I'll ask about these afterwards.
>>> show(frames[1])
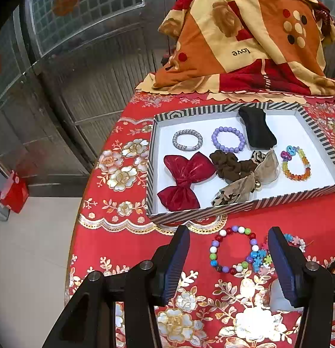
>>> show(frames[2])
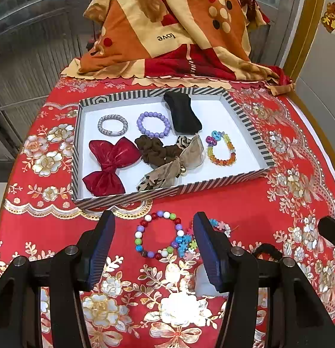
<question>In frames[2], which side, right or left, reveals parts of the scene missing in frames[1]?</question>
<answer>right</answer>
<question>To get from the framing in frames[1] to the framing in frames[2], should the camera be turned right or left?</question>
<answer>right</answer>
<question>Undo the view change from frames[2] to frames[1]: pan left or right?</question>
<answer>right</answer>
